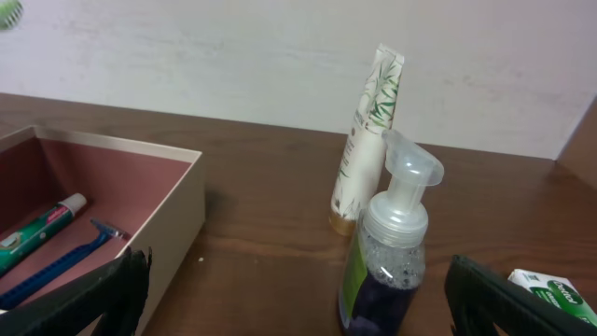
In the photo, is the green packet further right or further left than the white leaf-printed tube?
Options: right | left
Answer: right
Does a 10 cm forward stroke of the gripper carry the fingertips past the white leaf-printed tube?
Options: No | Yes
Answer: No
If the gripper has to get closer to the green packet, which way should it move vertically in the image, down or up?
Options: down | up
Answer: down
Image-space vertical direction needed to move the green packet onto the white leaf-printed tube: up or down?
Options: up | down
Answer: up
